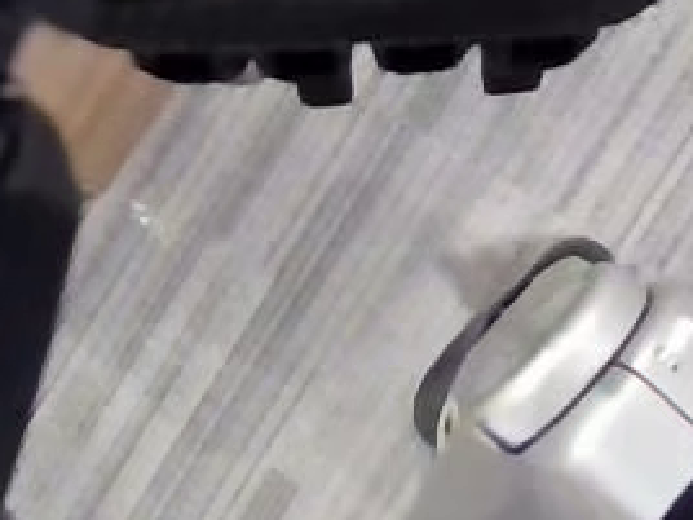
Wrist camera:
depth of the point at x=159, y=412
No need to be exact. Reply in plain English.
I'd estimate 67 cm.
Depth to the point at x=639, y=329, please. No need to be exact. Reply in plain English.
The depth is 26 cm.
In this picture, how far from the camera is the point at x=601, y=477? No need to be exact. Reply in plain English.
24 cm or so.
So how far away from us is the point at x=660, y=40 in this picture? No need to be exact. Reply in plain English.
Maybe 59 cm.
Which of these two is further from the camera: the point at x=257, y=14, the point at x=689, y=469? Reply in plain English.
It's the point at x=689, y=469.
